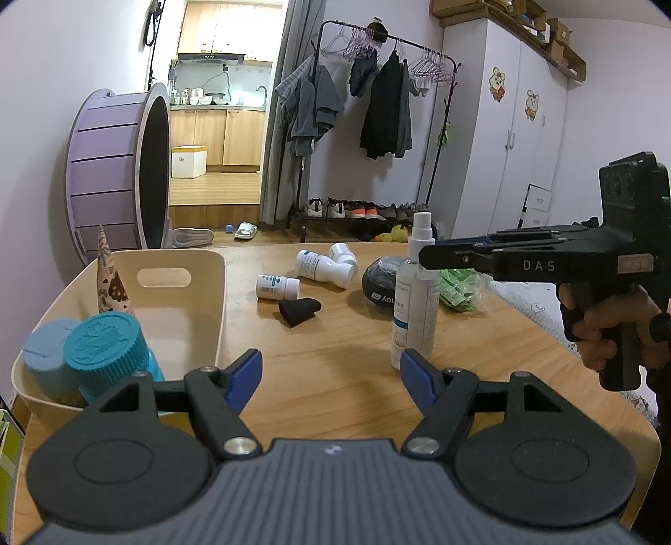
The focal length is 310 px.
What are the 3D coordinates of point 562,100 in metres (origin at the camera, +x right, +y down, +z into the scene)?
(2.058, -1.615, 1.866)

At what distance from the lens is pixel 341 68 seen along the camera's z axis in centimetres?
175.4

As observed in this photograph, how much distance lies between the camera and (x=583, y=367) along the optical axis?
0.950 feet

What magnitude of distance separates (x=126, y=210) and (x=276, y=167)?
4.051 ft

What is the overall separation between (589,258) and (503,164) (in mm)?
2329

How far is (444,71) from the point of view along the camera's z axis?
69.40 inches

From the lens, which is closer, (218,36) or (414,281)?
(414,281)

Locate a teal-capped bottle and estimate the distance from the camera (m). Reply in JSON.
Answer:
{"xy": [109, 348], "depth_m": 0.110}

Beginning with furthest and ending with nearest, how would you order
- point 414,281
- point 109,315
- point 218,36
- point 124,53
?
point 218,36 > point 124,53 > point 414,281 > point 109,315

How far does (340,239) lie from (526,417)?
6.910 ft

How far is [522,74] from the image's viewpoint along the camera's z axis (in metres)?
1.661

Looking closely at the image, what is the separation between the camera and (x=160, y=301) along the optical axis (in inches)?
11.63

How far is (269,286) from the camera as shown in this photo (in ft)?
1.115

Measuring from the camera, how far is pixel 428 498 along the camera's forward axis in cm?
4.2

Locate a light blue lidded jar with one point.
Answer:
(46, 356)

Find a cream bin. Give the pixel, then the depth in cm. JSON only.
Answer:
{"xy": [210, 294], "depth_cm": 28.6}

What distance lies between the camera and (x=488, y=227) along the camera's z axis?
2.200 meters

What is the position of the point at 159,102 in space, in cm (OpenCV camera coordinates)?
(-75.1, -77.5, 104.6)

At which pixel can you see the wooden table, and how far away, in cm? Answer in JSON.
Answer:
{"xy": [336, 348], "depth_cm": 29.3}

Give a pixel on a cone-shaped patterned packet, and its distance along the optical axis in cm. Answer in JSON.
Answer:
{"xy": [109, 281], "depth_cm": 19.7}

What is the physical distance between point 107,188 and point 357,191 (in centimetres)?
175.1

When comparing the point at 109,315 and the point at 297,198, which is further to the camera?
the point at 297,198
